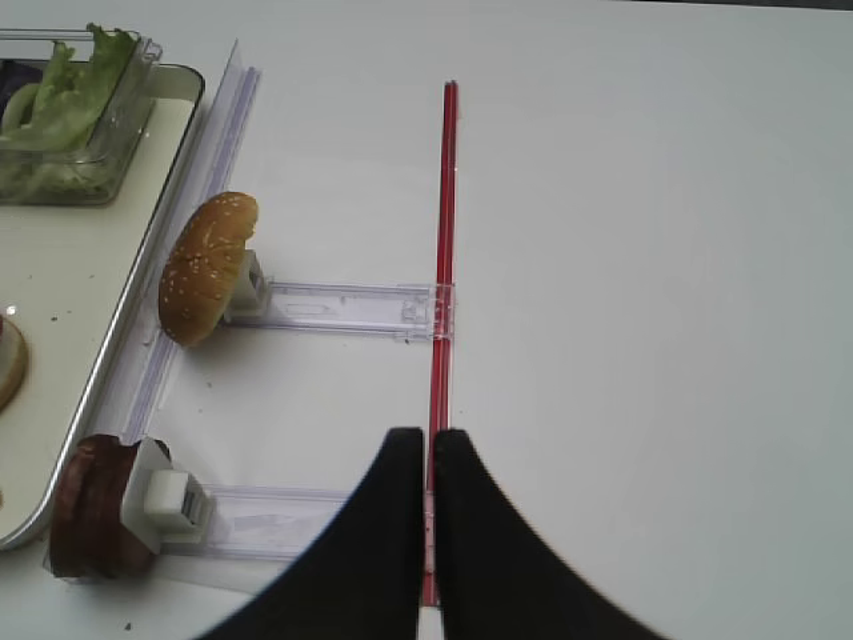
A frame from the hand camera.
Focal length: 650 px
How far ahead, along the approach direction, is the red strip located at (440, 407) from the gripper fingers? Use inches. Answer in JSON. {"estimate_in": 8.7}
